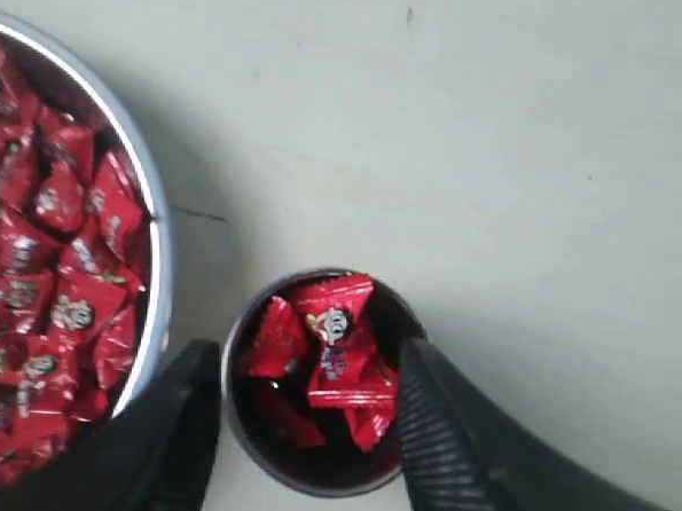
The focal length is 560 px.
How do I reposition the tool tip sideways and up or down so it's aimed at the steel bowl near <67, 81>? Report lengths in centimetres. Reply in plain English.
About 10.1 cm left and 4.6 cm up.
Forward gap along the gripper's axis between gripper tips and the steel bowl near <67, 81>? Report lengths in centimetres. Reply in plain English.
14.5 cm ahead.
